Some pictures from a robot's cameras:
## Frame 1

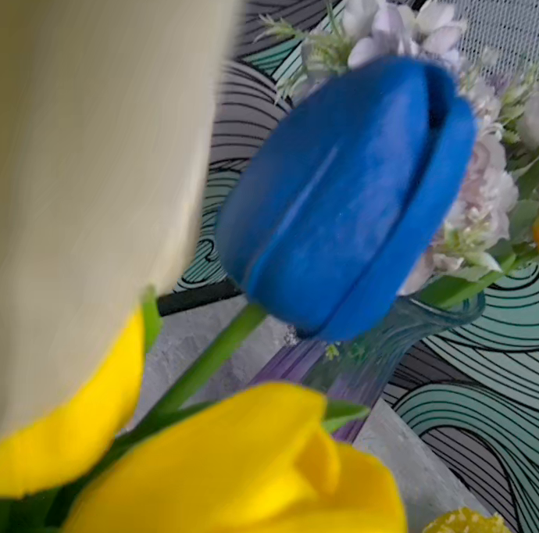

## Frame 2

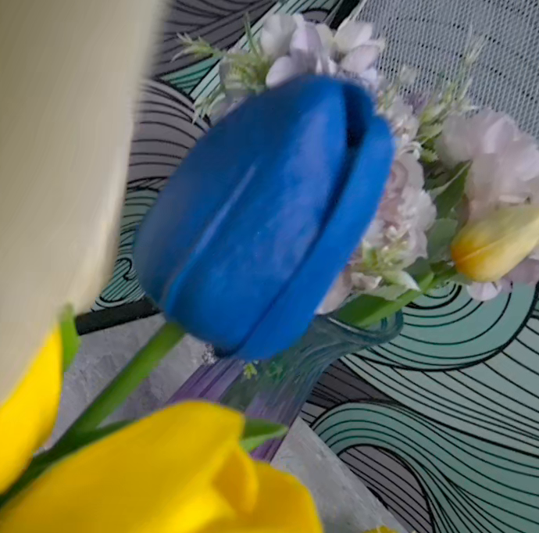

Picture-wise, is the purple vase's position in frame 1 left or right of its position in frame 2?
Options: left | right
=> right
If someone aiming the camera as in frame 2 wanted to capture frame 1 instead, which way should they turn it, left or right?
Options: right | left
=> left
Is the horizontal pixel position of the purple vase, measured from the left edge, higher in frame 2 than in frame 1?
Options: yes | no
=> no
